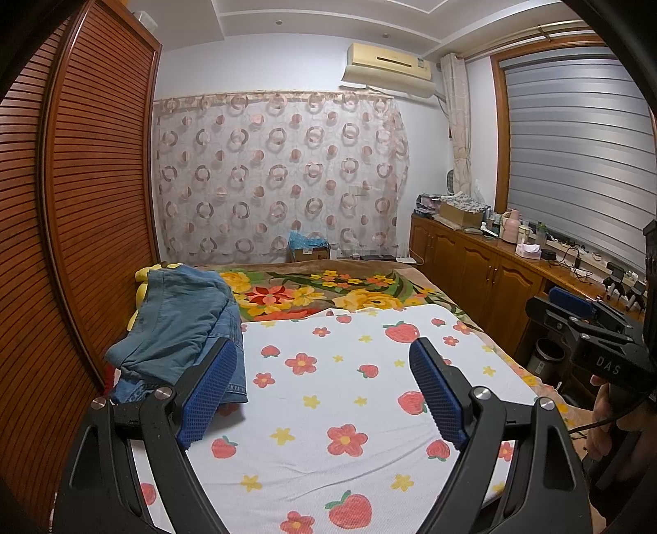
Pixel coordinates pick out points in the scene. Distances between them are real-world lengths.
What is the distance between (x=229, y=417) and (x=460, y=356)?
1.317ft

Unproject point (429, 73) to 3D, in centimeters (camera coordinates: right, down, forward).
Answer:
(94.1, -179.2, 156.0)

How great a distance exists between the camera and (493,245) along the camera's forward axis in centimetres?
135.8

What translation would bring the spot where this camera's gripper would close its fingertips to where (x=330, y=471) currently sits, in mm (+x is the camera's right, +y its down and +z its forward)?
(9, 183, 97)

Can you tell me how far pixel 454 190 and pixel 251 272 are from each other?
1.776 m

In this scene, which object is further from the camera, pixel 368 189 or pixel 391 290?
pixel 368 189

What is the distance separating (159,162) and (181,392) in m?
2.264

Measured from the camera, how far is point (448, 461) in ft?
0.734

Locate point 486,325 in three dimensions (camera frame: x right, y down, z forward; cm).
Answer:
(107.6, 31.3, 141.4)

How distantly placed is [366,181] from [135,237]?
1.759 metres

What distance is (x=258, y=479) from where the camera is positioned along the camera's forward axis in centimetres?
21.1

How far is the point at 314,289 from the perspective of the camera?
1263mm

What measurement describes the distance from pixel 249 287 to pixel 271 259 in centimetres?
92.4

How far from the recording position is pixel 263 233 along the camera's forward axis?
205.0cm

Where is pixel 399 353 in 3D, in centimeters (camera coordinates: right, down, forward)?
(13.7, 13.5, 43.0)

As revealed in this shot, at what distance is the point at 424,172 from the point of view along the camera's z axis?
208.0 centimetres

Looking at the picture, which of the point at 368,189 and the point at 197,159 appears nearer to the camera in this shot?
the point at 197,159

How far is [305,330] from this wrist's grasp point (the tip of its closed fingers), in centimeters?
36.9

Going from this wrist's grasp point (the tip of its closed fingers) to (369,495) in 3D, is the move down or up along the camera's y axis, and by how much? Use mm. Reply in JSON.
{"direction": "down", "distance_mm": 198}

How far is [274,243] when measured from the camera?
2096 millimetres

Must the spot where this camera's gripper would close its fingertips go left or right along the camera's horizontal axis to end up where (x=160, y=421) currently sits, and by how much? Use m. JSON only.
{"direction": "left", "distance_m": 0.046}

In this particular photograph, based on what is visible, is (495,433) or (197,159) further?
(197,159)

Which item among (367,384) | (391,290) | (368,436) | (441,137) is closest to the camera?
(368,436)

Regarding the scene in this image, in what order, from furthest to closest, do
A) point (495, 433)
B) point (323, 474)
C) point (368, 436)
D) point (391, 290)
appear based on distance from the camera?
point (391, 290)
point (368, 436)
point (323, 474)
point (495, 433)

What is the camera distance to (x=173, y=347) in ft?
0.873

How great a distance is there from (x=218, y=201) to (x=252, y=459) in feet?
6.521

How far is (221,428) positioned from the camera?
0.889 feet
